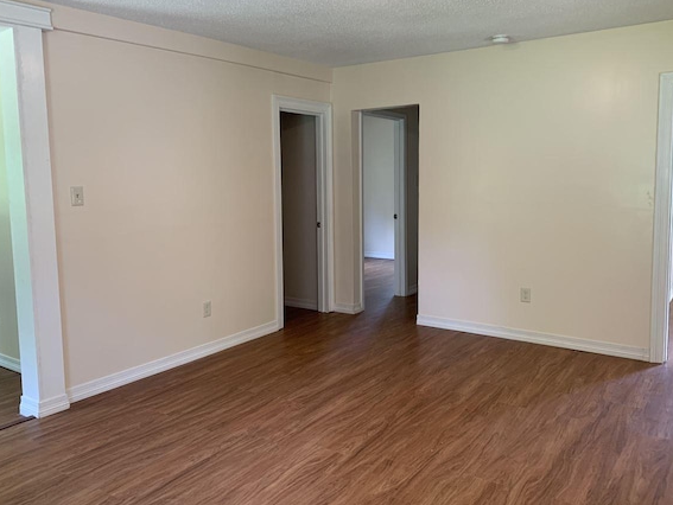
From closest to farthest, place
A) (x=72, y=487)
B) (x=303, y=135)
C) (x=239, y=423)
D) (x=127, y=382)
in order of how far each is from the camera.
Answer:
1. (x=72, y=487)
2. (x=239, y=423)
3. (x=127, y=382)
4. (x=303, y=135)

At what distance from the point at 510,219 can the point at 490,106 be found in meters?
0.95

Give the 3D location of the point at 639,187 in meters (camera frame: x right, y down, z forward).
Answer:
(2.18, -0.47, 3.94)

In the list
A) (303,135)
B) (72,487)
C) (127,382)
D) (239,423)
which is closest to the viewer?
(72,487)

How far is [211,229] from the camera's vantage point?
13.9ft

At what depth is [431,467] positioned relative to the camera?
2.64 metres

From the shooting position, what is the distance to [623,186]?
3.99 m

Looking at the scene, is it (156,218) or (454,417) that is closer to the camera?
(454,417)

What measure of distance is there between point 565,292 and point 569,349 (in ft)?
1.46

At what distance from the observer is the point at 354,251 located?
5474 millimetres

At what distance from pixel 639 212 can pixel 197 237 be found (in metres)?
3.24

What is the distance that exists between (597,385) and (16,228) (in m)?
3.70

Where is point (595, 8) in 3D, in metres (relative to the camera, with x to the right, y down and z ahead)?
(1.61, -1.52, 3.39)

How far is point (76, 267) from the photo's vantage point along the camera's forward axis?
3376mm

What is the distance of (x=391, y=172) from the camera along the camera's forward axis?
9094 mm

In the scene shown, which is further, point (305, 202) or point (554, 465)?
point (305, 202)

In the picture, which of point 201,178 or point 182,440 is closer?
point 182,440

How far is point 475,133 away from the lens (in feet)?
15.0

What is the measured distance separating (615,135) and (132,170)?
3.42 m

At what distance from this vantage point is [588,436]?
291cm

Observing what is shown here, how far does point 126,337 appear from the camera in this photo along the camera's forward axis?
3704 millimetres

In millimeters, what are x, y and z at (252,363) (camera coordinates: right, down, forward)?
(-628, 826, 4106)

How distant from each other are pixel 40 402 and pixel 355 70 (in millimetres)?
3762
